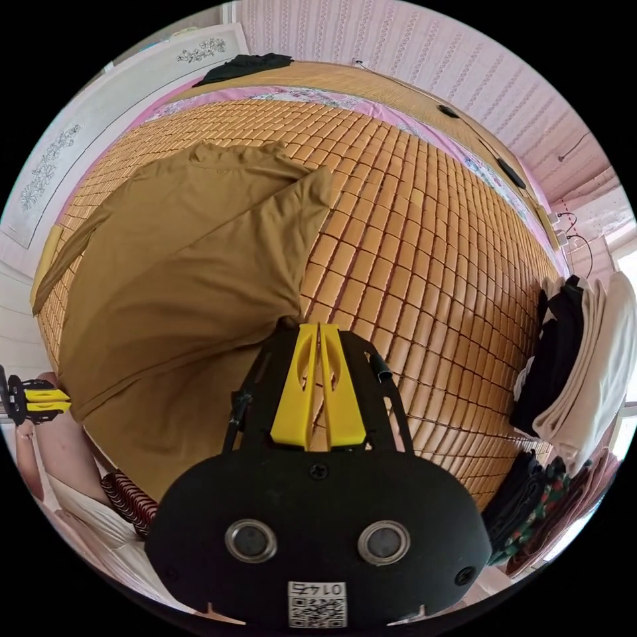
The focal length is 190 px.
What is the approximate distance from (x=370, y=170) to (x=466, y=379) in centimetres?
34.4

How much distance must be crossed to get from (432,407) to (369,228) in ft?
0.77

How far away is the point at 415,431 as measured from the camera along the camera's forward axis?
7.31 inches

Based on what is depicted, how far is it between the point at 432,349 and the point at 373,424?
18.3 cm

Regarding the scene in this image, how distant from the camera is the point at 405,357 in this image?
0.643 feet

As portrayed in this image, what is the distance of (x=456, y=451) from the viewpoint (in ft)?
0.61

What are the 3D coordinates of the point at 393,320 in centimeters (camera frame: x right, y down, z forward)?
(8.3, -0.7, 20.0)

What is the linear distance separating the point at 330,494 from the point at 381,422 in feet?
0.11

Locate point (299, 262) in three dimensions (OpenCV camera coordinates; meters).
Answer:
(-0.022, -0.071, 0.202)

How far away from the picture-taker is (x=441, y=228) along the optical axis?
0.23 metres

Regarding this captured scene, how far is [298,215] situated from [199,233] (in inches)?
5.20

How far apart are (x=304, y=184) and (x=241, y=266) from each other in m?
0.14

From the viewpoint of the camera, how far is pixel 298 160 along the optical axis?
0.721ft

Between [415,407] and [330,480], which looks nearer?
[330,480]

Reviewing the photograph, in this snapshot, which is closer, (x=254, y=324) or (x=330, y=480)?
(x=330, y=480)

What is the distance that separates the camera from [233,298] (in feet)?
0.63

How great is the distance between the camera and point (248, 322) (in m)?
0.19

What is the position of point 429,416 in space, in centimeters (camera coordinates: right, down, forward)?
(13.5, 11.0, 18.9)

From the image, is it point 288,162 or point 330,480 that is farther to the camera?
point 288,162

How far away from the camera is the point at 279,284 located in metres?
0.20

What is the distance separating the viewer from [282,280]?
0.648 ft
